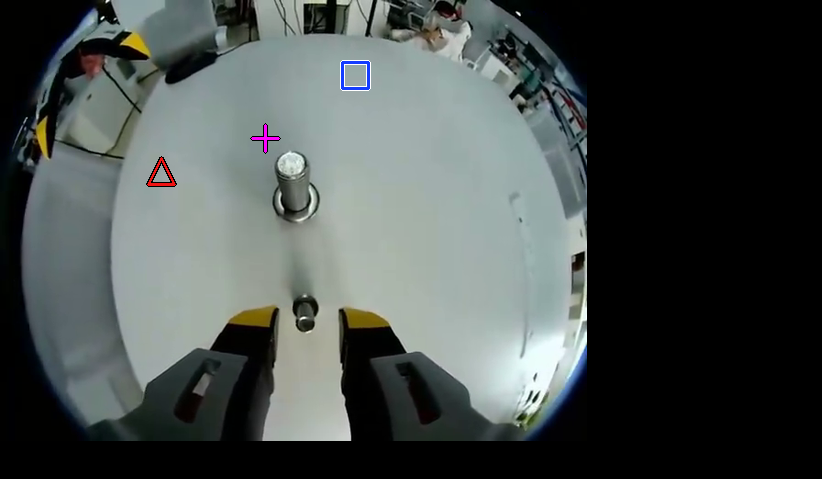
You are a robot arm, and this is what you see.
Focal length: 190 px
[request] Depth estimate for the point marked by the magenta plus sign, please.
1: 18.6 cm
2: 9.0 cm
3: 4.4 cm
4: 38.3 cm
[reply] 1
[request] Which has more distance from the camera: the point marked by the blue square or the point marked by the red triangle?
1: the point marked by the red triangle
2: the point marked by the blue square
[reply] 2
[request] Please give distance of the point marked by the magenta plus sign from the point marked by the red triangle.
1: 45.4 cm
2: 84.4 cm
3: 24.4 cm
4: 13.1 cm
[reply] 4
